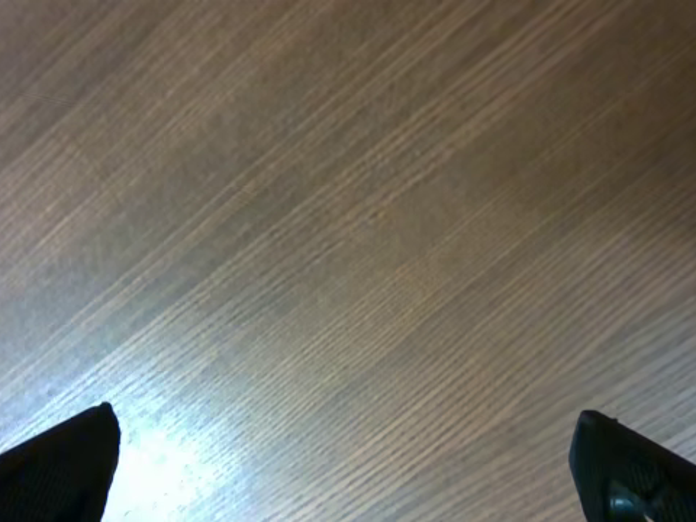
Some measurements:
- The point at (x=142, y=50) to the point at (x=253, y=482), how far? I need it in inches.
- They're about 8.8 inches apart.
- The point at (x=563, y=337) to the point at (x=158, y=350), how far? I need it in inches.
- They're about 7.5 inches apart.
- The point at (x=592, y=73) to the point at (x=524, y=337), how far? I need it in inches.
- They're about 4.5 inches apart.
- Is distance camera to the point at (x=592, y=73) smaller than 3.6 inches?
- no
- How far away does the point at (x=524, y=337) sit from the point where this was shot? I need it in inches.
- Maybe 8.0 inches.
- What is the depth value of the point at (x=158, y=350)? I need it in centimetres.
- Its depth is about 23.7 centimetres.
